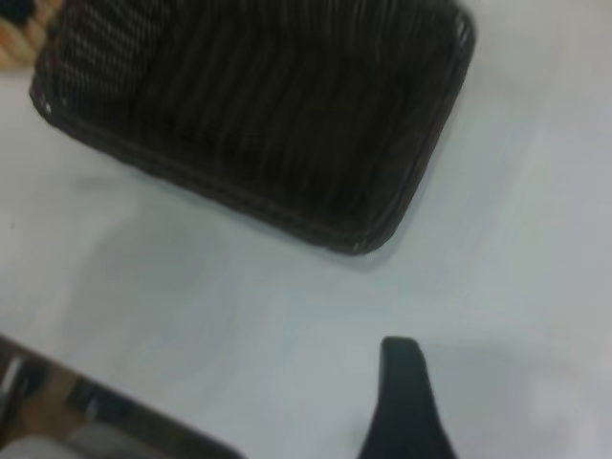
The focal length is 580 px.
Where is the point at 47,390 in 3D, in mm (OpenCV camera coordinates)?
(-219, 135, 508)

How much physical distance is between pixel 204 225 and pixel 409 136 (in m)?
0.199

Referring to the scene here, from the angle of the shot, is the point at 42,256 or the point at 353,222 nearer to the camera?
the point at 353,222

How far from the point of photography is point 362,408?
47.1 cm

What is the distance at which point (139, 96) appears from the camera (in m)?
0.546

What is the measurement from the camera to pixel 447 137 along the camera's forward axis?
0.501 m

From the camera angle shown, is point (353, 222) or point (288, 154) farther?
point (288, 154)

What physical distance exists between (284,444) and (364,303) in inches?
5.16

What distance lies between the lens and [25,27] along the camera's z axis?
0.552 m

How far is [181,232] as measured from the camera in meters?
0.518

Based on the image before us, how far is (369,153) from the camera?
1.636 ft

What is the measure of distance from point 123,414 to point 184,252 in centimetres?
14.5

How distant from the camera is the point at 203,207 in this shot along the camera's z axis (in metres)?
0.520

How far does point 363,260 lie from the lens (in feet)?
1.613

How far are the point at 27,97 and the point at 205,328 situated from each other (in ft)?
0.940

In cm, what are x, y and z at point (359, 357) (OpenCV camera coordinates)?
(4.8, 10.1, 47.9)
